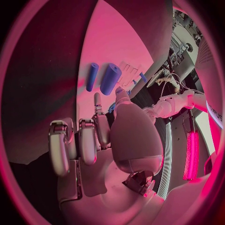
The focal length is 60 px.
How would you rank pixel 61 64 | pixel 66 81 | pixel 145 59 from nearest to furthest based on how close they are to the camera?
pixel 61 64 < pixel 66 81 < pixel 145 59

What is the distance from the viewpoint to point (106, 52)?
9.4 cm

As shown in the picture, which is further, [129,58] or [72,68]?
[129,58]

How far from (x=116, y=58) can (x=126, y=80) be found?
0.293 feet

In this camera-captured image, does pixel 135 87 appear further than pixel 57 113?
Yes

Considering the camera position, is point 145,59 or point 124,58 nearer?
point 124,58

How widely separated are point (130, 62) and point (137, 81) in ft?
0.69

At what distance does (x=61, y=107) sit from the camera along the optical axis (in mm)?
119

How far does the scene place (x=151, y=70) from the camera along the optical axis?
0.37 m

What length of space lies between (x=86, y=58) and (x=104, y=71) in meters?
0.05

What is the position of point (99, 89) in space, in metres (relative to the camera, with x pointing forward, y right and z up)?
(0.176, -0.032, 0.052)

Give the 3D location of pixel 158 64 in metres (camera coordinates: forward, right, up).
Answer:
(0.376, 0.398, 0.319)

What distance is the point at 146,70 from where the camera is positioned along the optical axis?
29.4cm

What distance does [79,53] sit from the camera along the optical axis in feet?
0.23

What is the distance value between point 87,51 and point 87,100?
120 millimetres

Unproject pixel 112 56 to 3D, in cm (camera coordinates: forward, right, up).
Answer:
(10.9, 0.4, 9.1)

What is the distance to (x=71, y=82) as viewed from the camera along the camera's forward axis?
9.8 cm

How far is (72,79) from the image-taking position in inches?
3.78

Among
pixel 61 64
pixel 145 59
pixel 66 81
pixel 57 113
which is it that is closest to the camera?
pixel 61 64

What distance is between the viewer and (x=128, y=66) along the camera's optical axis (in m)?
0.15

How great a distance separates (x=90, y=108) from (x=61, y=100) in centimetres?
12.0

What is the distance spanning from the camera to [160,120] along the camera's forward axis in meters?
2.18

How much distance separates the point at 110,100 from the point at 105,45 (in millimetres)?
230
